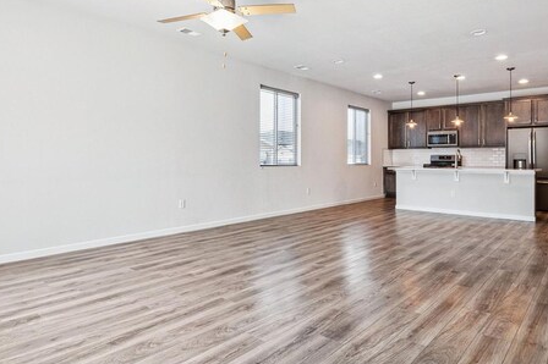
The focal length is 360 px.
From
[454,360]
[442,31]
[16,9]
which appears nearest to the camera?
[454,360]

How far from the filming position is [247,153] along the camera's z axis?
6.59 metres

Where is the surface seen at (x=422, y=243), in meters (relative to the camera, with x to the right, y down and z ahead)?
(1.99, 0.81, 4.84)

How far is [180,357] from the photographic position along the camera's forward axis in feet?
7.07

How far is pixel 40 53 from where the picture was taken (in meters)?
4.16

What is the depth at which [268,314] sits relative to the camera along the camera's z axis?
8.89 ft

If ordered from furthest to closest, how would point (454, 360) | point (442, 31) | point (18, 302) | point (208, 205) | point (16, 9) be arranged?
point (208, 205) → point (442, 31) → point (16, 9) → point (18, 302) → point (454, 360)

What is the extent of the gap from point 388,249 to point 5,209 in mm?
4405

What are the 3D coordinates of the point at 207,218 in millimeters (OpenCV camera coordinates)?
(-1083, 570, 5985)

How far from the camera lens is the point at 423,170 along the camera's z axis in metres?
7.71

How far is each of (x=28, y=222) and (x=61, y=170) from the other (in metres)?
0.67

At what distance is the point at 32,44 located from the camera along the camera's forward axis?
409 cm

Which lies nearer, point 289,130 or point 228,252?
point 228,252

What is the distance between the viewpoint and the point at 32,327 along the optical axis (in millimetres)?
2562

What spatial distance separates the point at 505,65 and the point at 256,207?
17.4ft

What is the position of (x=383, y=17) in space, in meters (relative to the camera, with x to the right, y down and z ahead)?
(1.37, -2.06, 4.32)

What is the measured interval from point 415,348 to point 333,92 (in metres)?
7.14

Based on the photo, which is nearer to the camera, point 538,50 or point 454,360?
point 454,360

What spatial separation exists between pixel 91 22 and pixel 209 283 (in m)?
3.62

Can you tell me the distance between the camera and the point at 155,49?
5.16m

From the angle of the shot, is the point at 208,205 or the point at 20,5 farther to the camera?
the point at 208,205

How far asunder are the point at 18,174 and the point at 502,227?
6.87 meters

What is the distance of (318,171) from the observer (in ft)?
26.8
